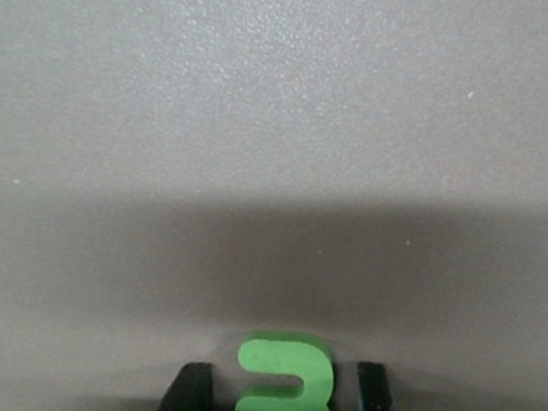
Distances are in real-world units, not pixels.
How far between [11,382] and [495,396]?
127 mm

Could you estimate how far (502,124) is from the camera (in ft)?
0.482

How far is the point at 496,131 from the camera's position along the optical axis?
147 mm

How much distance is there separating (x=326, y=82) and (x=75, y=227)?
0.074 metres

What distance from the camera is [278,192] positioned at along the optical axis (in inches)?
6.02

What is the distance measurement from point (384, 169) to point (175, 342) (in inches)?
2.77

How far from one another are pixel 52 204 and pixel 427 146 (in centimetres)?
9.7

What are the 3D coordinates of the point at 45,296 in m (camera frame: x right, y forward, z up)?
(-0.059, 0.160, -0.023)

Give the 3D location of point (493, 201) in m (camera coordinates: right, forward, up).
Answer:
(0.056, 0.149, 0.001)

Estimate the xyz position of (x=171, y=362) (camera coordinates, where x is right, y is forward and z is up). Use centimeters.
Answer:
(-2.6, 16.0, -4.1)

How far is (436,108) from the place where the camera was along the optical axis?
14.8 cm

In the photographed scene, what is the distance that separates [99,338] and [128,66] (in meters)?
0.071

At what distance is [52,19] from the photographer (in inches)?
5.99

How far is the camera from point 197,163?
6.05 inches

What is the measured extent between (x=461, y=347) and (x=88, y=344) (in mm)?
97

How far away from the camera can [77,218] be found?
15.7 cm

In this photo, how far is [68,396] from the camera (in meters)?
0.162

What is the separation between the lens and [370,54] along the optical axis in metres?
0.147
